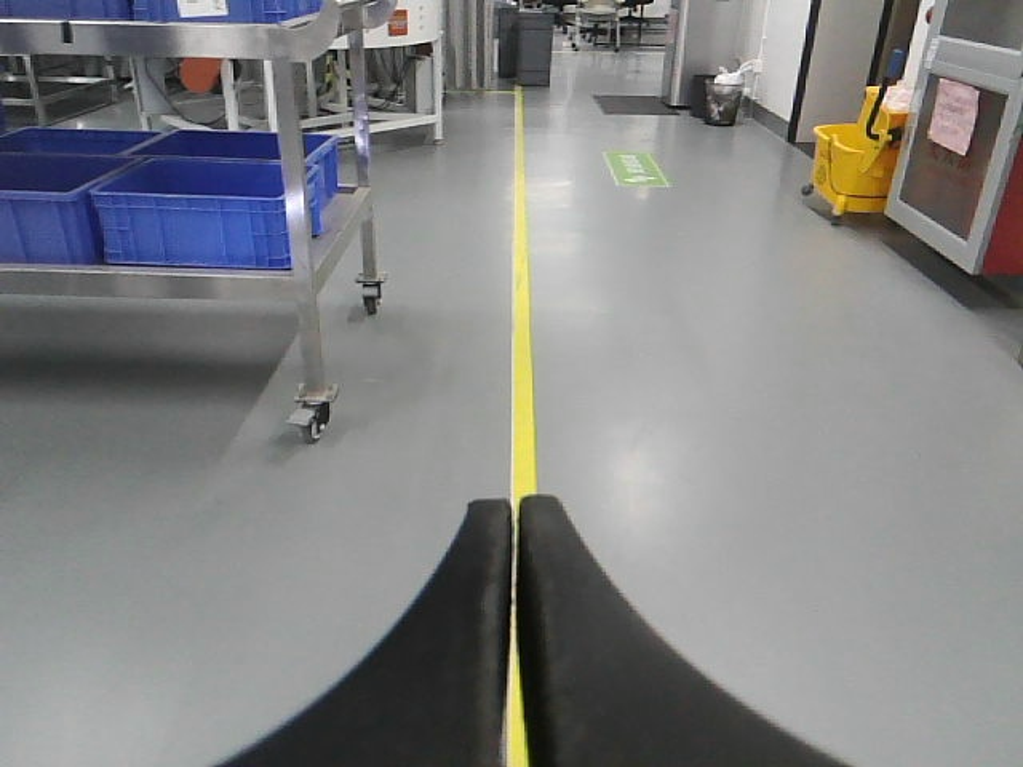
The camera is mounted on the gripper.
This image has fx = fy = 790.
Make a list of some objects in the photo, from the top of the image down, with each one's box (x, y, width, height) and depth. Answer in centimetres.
- metal rolling cart: [0, 0, 387, 443], 215.5 cm
- yellow mop bucket: [802, 78, 106, 144], 330.0 cm
- blue plastic crate: [0, 128, 160, 27], 218.4 cm
- blue plastic crate: [131, 131, 209, 78], 223.1 cm
- blue plastic crate: [0, 155, 137, 110], 170.4 cm
- blue plastic crate: [93, 158, 198, 110], 171.9 cm

